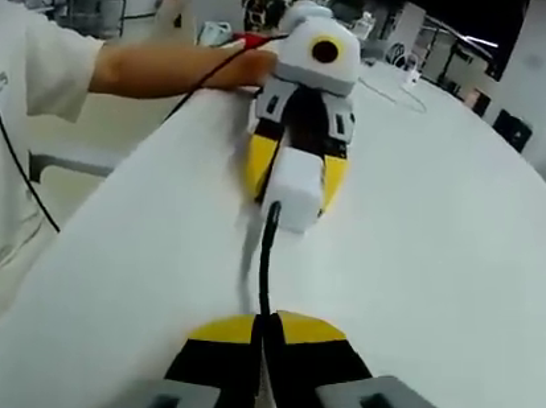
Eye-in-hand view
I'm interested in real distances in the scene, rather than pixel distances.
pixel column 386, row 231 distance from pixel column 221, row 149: 6.4 inches
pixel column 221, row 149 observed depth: 9.8 inches
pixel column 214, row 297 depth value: 5.6 inches
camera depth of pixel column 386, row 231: 8.8 inches
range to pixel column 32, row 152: 16.5 inches
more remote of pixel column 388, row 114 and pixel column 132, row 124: Pixel column 132, row 124
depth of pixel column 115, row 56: 12.6 inches
